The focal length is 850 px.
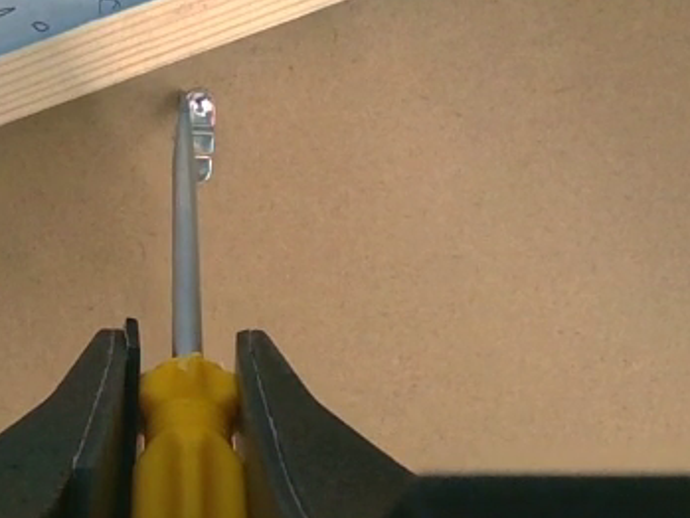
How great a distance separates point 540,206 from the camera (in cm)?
23.3

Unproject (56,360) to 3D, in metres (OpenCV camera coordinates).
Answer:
(-0.079, 0.028, 0.225)

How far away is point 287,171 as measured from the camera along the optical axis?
0.713 ft

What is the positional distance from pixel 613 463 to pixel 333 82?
5.57 inches

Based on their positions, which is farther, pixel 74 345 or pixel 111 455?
pixel 74 345

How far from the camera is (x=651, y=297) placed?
249 millimetres

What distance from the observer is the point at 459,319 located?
0.788ft

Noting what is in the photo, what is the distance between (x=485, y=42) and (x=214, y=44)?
6.8 cm

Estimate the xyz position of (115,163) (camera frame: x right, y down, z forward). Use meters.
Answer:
(-0.059, -0.024, 0.209)

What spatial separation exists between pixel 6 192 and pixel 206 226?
0.171 ft

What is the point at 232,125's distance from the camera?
0.692ft

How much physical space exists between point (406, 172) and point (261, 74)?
0.149 feet

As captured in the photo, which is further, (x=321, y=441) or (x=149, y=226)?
(x=149, y=226)

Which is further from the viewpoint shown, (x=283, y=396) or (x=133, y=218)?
(x=133, y=218)

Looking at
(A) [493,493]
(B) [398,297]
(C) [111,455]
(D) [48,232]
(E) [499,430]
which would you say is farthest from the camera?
(E) [499,430]

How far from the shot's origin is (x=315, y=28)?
207 mm

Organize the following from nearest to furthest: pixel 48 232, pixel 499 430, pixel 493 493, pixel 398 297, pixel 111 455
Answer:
pixel 493 493 → pixel 111 455 → pixel 48 232 → pixel 398 297 → pixel 499 430

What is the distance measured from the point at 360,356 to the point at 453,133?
6.5cm

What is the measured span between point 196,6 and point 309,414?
0.120 meters

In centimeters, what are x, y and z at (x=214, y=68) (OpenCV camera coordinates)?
(-3.2, -4.7, 20.5)

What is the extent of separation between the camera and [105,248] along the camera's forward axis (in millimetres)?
216

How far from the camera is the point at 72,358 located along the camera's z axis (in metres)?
0.225

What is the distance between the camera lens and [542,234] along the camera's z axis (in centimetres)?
23.6
